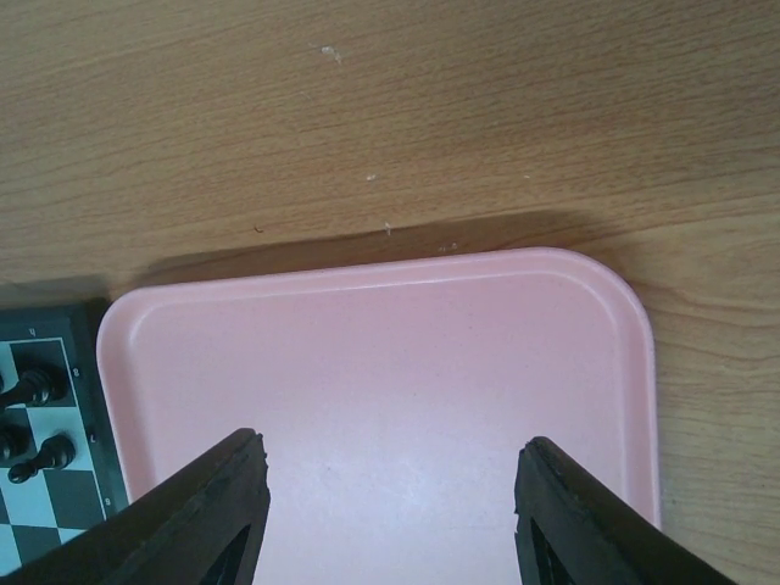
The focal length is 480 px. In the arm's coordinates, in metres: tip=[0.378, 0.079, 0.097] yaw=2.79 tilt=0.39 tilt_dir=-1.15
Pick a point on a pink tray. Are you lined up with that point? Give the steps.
Pink tray: pixel (396, 384)
Where the gripper would land: (460, 345)
Gap right in the image ≈ -0.023 m
Gap up in the image ≈ -0.018 m
Image right, in the arm's axes = (cos(yaw), sin(yaw)) = (cos(2.79), sin(2.79)) = (-0.939, 0.344)
Image up, in the arm's axes = (-sin(yaw), cos(yaw)) = (-0.344, -0.939)
Move = gap right * image right + gap up * image up = -0.023 * (-0.939, 0.344) + (-0.018) * (-0.344, -0.939) = (0.028, 0.009) m
Target = tip + move = (0.378, 0.079) + (0.028, 0.009) = (0.406, 0.088) m
Length of the move = sqrt(0.028^2 + 0.009^2) = 0.029 m
Lined up (within 0.02 m)? 0.029 >= 0.02, so no
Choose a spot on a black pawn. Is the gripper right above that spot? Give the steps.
Black pawn: pixel (57, 451)
Where the gripper would land: (460, 345)
Gap right in the image ≈ -0.180 m
Gap up in the image ≈ -0.062 m
Image right, in the arm's axes = (cos(yaw), sin(yaw)) = (cos(2.79), sin(2.79)) = (-0.939, 0.344)
Image up, in the arm's axes = (-sin(yaw), cos(yaw)) = (-0.344, -0.939)
Move = gap right * image right + gap up * image up = -0.180 * (-0.939, 0.344) + (-0.062) * (-0.344, -0.939) = (0.190, -0.004) m
Target = tip + move = (0.378, 0.079) + (0.190, -0.004) = (0.568, 0.075) m
Length of the move = sqrt(0.190^2 + (-0.004)^2) = 0.190 m
Lined up (within 0.02 m)? 0.190 >= 0.02, so no
